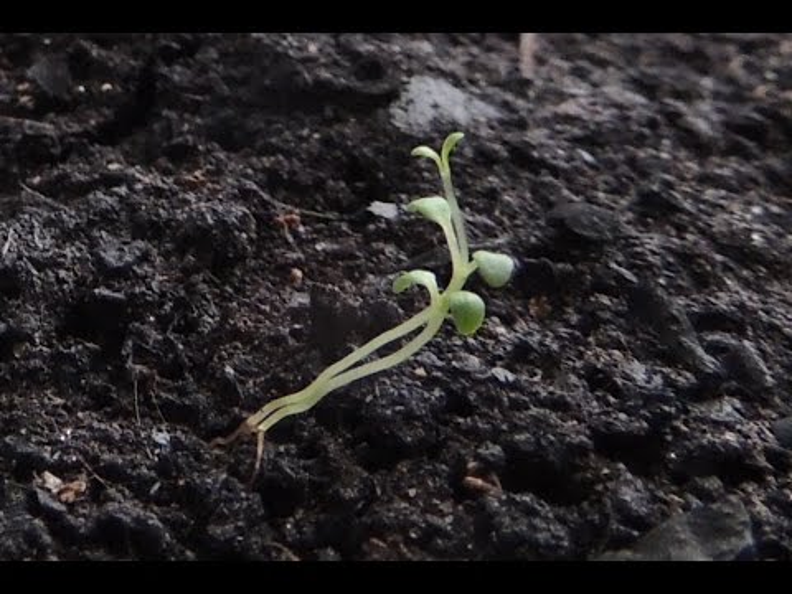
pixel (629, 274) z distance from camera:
5.1in
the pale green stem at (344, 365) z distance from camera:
4.6in
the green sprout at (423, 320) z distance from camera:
4.6in
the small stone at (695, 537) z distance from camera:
4.4in
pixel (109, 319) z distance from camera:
4.9in
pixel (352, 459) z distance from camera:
4.6in
